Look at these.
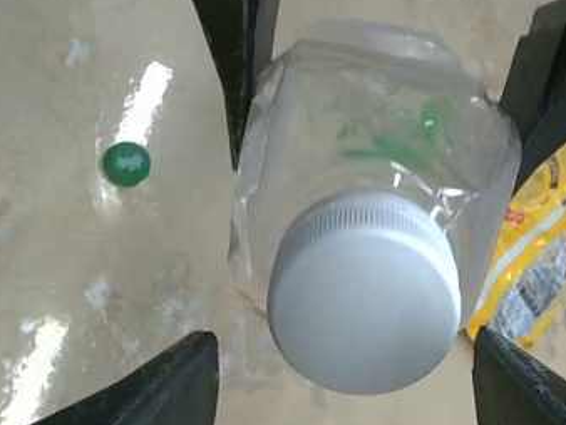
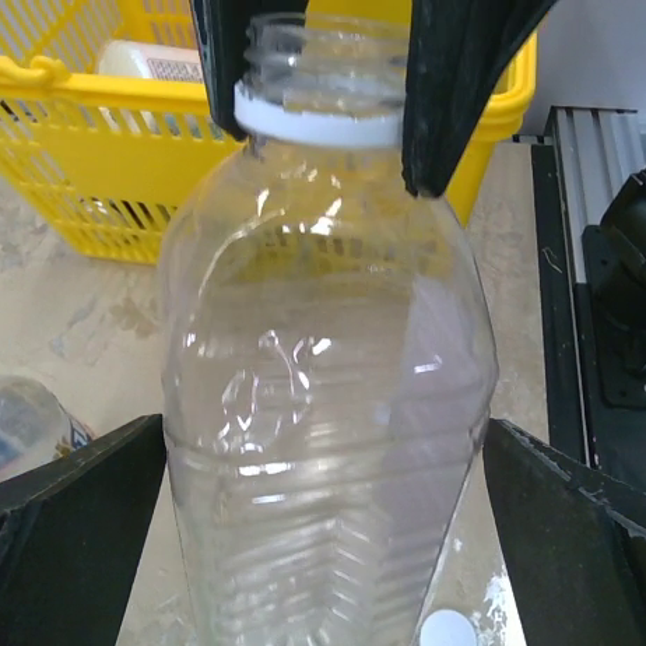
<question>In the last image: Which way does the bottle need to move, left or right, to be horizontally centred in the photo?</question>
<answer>right</answer>
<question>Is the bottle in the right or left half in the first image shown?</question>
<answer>right</answer>
